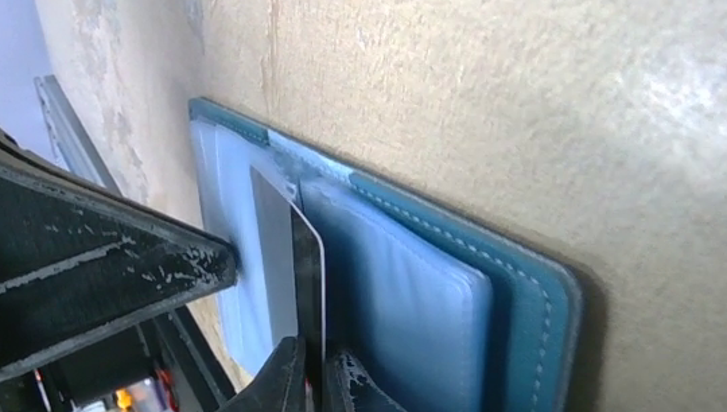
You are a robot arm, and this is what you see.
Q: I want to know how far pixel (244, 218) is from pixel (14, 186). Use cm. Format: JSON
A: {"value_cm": 6.4}
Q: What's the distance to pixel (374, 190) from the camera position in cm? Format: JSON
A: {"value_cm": 12.2}
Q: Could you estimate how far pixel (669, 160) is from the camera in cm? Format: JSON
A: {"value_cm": 7.2}
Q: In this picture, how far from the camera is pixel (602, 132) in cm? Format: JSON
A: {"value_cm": 7.8}
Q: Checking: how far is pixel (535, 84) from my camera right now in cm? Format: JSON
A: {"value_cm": 8.5}
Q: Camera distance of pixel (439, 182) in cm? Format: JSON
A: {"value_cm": 10.9}
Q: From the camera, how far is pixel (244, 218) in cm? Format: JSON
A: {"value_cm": 17.1}
